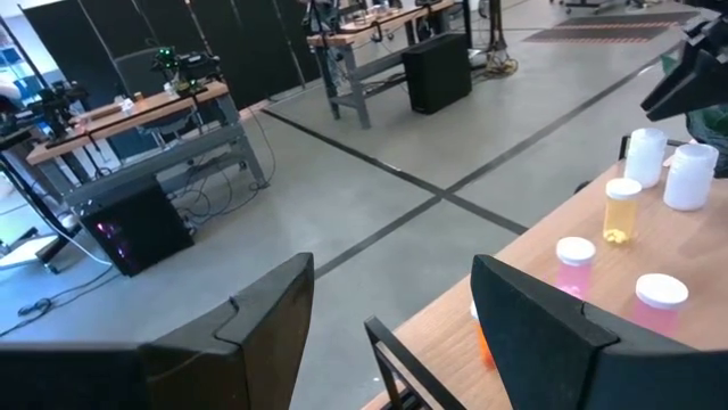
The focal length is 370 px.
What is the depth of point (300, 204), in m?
2.65
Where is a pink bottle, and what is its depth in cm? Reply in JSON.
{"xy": [661, 290], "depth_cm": 23.6}
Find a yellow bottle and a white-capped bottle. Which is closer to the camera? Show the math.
Yellow bottle: pixel (622, 187), depth ~ 33.4 cm
White-capped bottle: pixel (648, 140), depth ~ 38.5 cm
Comparison: 33.4 < 38.5
Closer: yellow bottle
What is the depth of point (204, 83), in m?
2.50
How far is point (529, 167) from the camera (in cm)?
235.1
